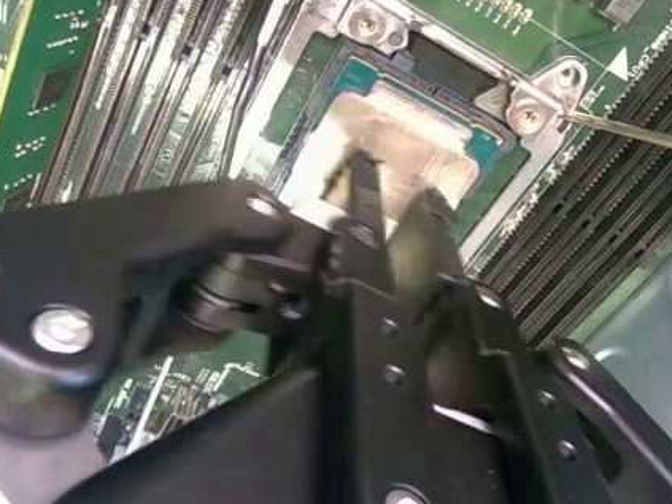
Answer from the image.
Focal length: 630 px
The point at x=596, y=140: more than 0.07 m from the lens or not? yes
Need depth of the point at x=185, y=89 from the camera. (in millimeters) 157
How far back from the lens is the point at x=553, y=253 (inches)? 7.2
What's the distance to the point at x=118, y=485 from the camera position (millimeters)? 59
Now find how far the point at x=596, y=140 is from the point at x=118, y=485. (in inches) 5.8
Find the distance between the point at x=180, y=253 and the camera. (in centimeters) 9.2
